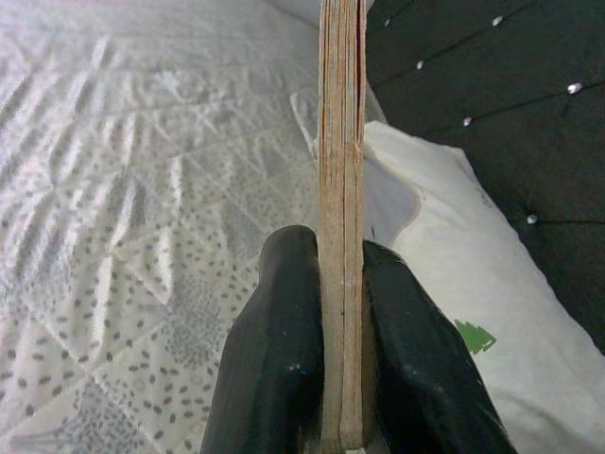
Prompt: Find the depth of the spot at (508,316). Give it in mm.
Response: Approximately 486 mm

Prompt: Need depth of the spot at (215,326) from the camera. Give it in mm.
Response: Approximately 434 mm

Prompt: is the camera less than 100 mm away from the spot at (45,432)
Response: No

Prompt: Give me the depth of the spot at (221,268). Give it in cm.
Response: Approximately 49.0 cm

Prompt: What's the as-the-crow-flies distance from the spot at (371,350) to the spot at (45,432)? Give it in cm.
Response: Approximately 35.4 cm

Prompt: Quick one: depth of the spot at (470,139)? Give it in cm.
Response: Approximately 85.0 cm

